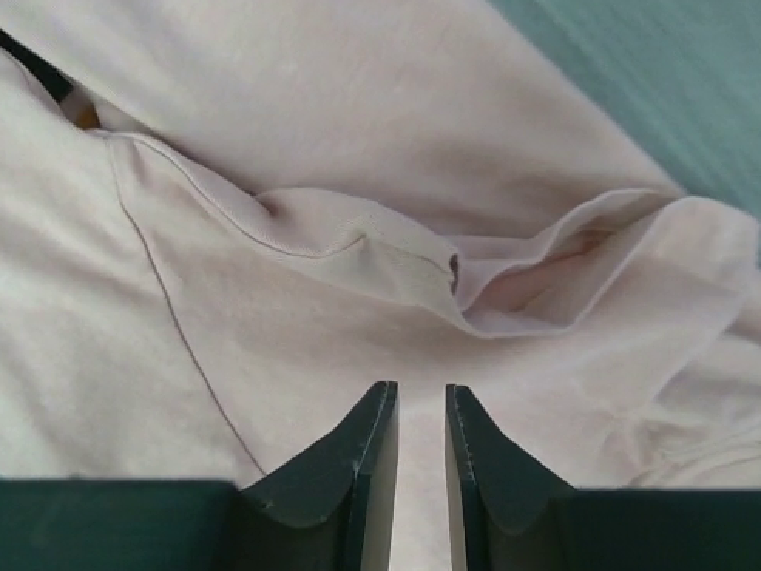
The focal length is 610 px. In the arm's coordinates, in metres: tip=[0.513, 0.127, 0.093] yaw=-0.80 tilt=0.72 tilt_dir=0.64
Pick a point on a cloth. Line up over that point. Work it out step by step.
Cloth: pixel (343, 189)
Where the gripper would land: (399, 341)
Offset right in the picture ~ -0.019 m
Offset up in the picture ~ 0.053 m
Picture right, in the arm's axes = (cos(yaw), sin(yaw)) = (cos(-0.80), sin(-0.80)) = (0.697, -0.717)
Picture up, in the arm's axes = (-sin(yaw), cos(yaw)) = (0.717, 0.697)
Move = offset right * picture right + offset up * picture up = -0.019 * (0.697, -0.717) + 0.053 * (0.717, 0.697) = (0.025, 0.051) m
Target = tip + move = (0.513, 0.127) + (0.025, 0.051) = (0.538, 0.178) m
Length of the move = sqrt(0.025**2 + 0.051**2) = 0.057 m
Already lined up (within 0.02 m)? 0.057 >= 0.02, so no
